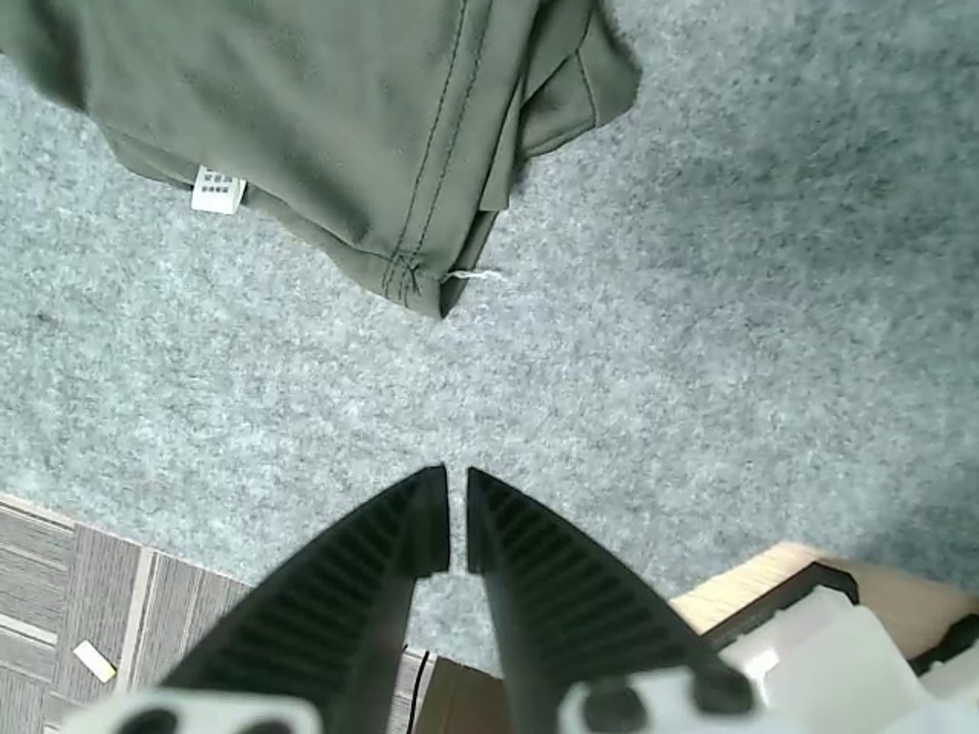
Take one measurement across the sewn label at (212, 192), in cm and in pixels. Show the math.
Actual size: about 1.5 cm
Edges: (193, 186), (241, 201)
Size in pixels = sqrt((241 - 193)^2 + (201 - 186)^2) = 50 px
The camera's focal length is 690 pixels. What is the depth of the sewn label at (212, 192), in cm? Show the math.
Distance = focal length * actual size / size in pixels = 690 * 1.5 / 50 = 20.7 cm
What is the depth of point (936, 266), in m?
0.21
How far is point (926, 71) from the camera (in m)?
0.19
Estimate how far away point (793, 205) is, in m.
0.21
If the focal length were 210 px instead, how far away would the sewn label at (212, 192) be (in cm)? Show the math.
Distance = focal length * actual size / size in pixels = 210 * 1.5 / 50 = 6.3 cm
